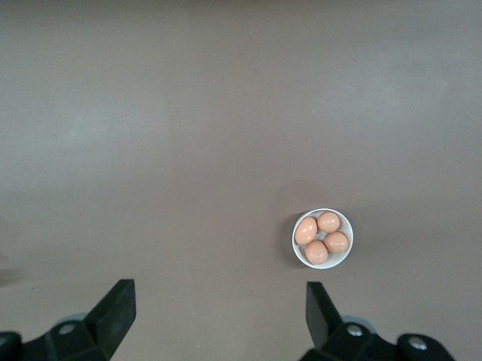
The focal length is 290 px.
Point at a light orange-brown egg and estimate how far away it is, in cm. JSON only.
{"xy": [335, 241], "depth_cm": 55.9}
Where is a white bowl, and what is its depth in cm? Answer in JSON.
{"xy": [335, 259], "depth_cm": 56.6}
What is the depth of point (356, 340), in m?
0.10
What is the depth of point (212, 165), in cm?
58.3
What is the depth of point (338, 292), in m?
0.62
